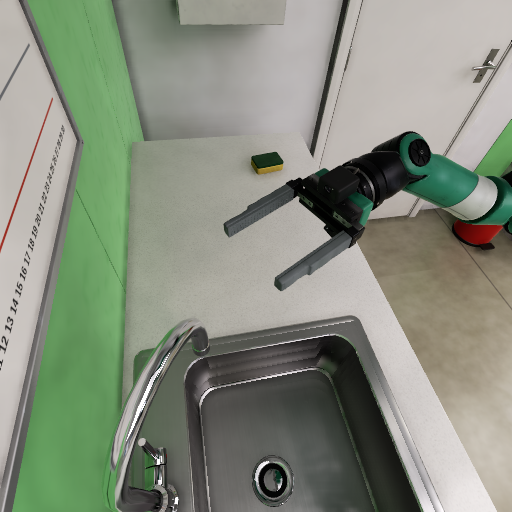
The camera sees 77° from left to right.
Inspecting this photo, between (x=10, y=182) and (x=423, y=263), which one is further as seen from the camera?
(x=423, y=263)

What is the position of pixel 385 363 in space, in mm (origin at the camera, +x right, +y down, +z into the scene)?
(280, 232, 698)

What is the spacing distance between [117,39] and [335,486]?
4.822 feet

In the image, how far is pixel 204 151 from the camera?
1133 mm

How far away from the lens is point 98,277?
0.58 metres

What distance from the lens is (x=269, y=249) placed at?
0.88 m

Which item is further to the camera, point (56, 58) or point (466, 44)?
point (466, 44)

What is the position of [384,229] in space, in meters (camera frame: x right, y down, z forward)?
(0.888, -0.183, 2.233)

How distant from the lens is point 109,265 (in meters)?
0.66

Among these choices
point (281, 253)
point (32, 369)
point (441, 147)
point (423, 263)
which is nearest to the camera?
point (32, 369)

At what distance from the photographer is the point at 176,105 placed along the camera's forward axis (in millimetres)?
1421

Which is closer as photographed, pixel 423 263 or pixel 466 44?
pixel 466 44

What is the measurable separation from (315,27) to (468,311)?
5.514 ft

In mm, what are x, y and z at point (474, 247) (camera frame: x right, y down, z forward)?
(1474, -57, 2180)

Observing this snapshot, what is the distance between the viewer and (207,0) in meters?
1.03

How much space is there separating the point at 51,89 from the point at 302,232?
65.0cm

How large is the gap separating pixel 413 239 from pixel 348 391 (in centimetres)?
172.0

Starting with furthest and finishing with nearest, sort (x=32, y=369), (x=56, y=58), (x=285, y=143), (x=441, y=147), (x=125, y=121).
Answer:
1. (x=441, y=147)
2. (x=285, y=143)
3. (x=125, y=121)
4. (x=56, y=58)
5. (x=32, y=369)

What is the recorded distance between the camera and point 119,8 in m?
1.12

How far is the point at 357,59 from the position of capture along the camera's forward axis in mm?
1384

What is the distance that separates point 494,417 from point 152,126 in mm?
2082

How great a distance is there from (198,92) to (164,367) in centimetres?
136.6

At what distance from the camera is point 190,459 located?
1.865 feet
